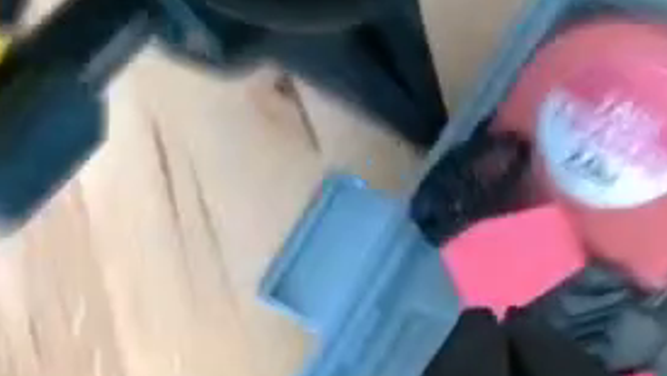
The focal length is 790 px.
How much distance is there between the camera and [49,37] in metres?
0.158

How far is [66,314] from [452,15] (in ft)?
0.473

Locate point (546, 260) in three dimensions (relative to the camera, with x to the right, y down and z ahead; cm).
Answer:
(4.7, 1.6, 16.9)

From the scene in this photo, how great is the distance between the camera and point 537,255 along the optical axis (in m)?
0.170

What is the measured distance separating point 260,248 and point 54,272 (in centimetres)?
7.1

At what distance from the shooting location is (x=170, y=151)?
0.245m

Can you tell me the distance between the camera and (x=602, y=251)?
16.7 cm

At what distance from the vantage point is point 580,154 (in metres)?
0.174

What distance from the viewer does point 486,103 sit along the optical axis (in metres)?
0.195

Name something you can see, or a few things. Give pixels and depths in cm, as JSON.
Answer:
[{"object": "round pink tape measure", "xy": [622, 120], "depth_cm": 17.4}]

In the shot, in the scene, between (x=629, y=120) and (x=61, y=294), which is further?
(x=61, y=294)

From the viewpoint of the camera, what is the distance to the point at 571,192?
0.565ft

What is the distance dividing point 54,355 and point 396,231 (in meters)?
0.116

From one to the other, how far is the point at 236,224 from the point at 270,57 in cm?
5.9

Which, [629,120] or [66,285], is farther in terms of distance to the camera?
[66,285]

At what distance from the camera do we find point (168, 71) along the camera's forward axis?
25.3cm

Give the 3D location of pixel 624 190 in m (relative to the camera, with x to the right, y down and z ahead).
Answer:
(0.065, 0.000, 0.168)
